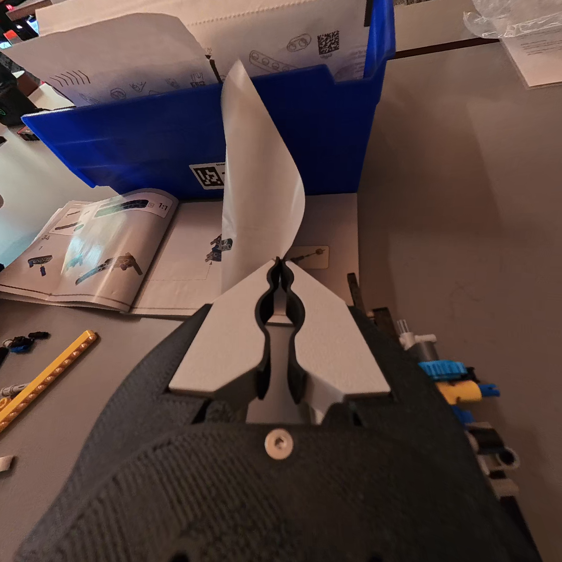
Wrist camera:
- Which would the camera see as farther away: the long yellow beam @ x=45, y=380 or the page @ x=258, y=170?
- the long yellow beam
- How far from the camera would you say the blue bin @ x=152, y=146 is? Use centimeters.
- 20.0 centimeters
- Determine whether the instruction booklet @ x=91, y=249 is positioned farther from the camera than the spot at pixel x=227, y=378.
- yes
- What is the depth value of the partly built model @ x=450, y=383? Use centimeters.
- 9.3 centimeters
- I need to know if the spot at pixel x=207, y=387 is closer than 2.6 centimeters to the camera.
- no
